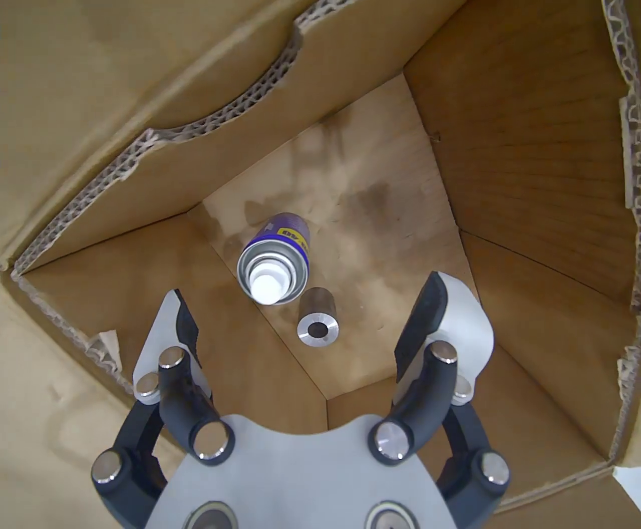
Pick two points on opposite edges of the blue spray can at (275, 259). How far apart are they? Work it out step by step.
Physical span ≈ 4.2 cm
Endpoints: (238, 259), (308, 259)
Span in pixels = 308 - 238 = 70 px
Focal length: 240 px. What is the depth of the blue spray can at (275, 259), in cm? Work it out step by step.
Distance from the camera = focal length * physical span / span in pixels = 240 * 4.2 / 70 = 14.4 cm
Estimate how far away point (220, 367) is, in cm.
17.8
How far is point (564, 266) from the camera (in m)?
0.124
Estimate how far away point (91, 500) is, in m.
0.121
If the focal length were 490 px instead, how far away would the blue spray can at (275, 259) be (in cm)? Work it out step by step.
Distance from the camera = focal length * physical span / span in pixels = 490 * 4.2 / 70 = 29.4 cm
